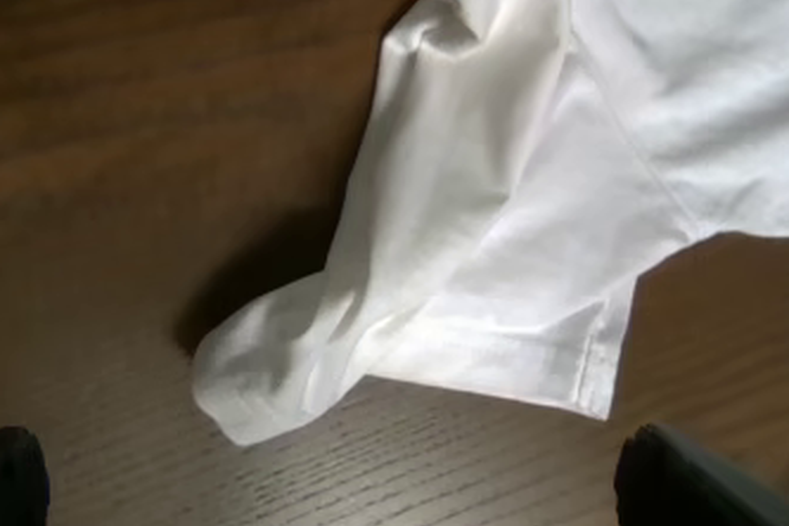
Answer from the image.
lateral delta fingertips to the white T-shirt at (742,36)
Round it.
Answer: I'd say 15 centimeters to the right.
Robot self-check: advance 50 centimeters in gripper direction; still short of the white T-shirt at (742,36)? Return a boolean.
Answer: False
